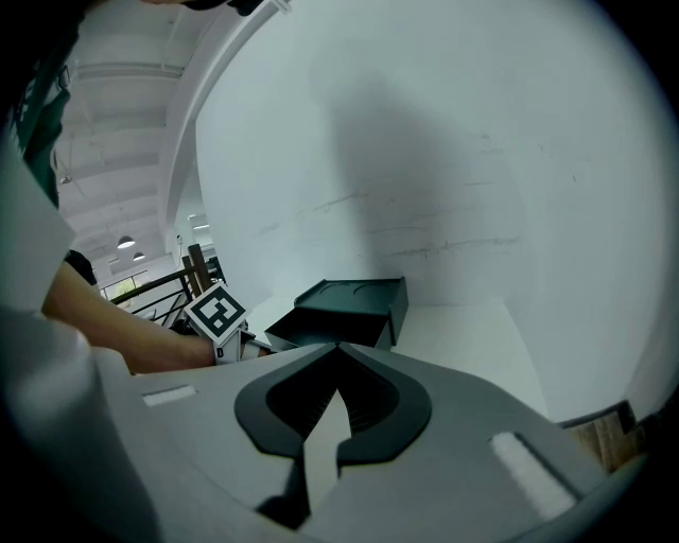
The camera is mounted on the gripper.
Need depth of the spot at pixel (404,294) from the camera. 349 millimeters.
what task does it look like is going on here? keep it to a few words Handling a dark open box
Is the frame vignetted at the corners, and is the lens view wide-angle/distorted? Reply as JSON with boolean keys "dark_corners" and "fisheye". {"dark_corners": true, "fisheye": true}
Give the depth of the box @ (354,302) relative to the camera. 326 millimeters.
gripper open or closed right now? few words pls Can't tell for sure
